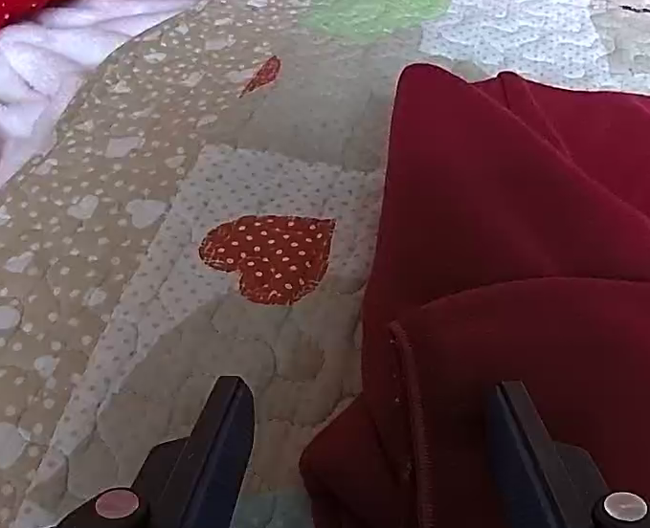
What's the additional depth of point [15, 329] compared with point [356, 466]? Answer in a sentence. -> The depth of point [15, 329] minus the depth of point [356, 466] comes out to 4.2 centimeters.
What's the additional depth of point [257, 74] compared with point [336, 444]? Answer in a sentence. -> The depth of point [257, 74] minus the depth of point [336, 444] comes out to 12.9 centimeters.
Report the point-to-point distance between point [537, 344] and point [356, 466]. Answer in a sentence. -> Going straight from point [537, 344] to point [356, 466] covers 4.9 centimeters.
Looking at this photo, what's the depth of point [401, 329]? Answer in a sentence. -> The camera is separated from point [401, 329] by 13.1 centimeters.
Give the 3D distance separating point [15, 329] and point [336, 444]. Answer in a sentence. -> The actual distance between point [15, 329] and point [336, 444] is close to 10.9 centimeters.
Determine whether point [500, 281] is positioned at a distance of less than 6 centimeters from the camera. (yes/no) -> No
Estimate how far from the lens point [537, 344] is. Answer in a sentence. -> The camera is separated from point [537, 344] by 12.8 centimeters.
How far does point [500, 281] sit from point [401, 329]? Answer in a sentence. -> The estimated distance from point [500, 281] to point [401, 329] is 3.3 centimeters.
